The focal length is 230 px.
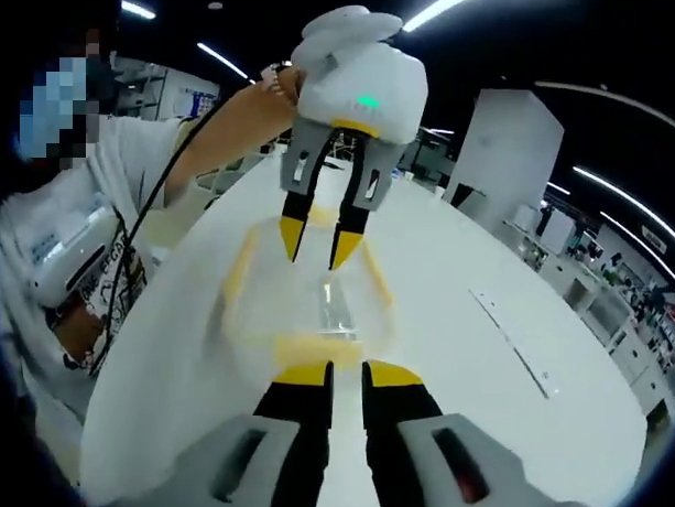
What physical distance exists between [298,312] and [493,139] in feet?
11.736

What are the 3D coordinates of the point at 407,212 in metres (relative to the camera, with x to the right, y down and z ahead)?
(0.271, -0.161, 0.860)

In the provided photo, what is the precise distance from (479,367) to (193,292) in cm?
39.2

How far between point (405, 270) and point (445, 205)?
108.6 centimetres

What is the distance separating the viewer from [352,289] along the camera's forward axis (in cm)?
34.5

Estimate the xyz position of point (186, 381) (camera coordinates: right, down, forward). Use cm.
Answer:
(-13.7, 11.3, 15.2)

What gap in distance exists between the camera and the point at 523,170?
2.169 m

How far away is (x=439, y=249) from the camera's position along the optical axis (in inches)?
23.62

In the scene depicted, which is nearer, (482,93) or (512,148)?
(512,148)

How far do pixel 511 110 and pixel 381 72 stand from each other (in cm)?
365.0

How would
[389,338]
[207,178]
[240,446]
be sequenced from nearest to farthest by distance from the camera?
[240,446]
[389,338]
[207,178]

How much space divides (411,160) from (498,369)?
567.1cm

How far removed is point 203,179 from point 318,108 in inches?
63.69

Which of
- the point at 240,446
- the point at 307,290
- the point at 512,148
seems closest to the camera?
the point at 240,446

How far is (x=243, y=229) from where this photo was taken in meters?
0.412

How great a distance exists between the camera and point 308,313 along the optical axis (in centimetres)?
27.7

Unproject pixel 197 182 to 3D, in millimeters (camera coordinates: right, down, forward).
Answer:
(-969, -496, 1342)

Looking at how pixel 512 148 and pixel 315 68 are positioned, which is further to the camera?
pixel 512 148

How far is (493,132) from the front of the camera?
8.035 feet

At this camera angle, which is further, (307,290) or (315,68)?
(307,290)

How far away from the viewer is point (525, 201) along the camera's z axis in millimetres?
2384

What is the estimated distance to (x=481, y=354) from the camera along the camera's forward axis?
273 mm

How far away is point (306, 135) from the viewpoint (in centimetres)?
15.9
